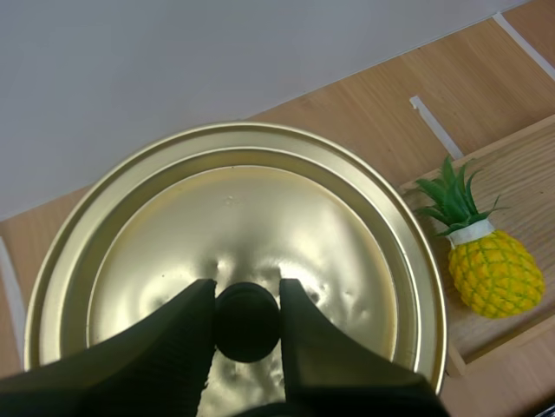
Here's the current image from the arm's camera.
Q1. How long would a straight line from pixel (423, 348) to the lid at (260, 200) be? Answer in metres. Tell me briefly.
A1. About 0.095 meters apart.

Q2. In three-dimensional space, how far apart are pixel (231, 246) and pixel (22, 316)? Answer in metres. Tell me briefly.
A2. Around 0.269 meters, point to point.

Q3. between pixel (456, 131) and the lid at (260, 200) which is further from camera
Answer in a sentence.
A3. Pixel (456, 131) is further.

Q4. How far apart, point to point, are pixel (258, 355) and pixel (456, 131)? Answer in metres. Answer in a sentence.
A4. My estimate is 0.341 meters.

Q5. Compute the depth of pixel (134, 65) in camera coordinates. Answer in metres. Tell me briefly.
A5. Somewhere near 0.250 meters.

